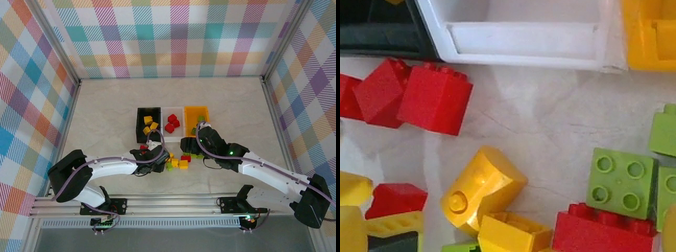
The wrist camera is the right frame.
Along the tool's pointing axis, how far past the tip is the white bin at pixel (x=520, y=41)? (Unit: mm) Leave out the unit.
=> 152
